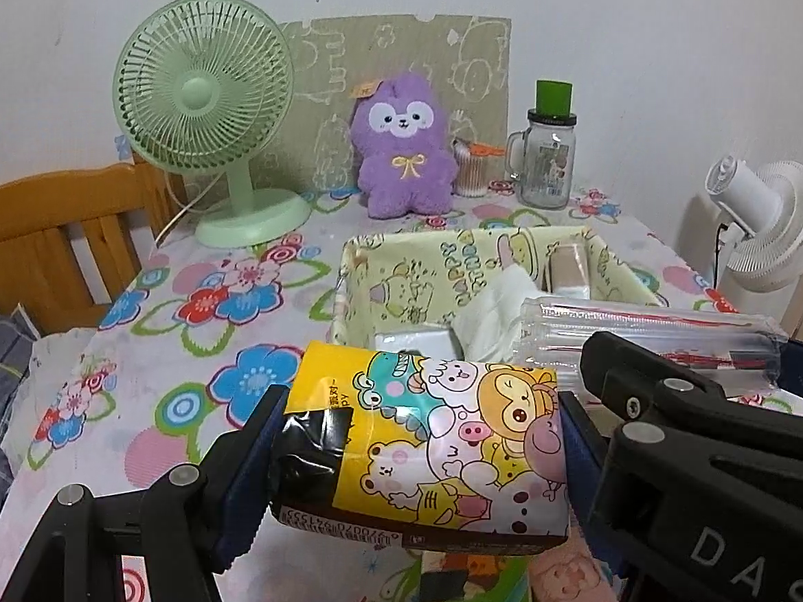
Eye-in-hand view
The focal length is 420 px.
### quick one: does the yellow cartoon-printed tissue pack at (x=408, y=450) move right or left to get to the green lid?
right

### Would the purple plush toy turn out too wide for fingers spreading to 30 centimetres?
no

### in this photo, which way does the green lid have to slide to end up at the purple plush toy: right or left?
left

### Answer farther or closer: relative to the camera, which way must the purple plush toy move to reach the yellow cartoon-printed tissue pack?
closer

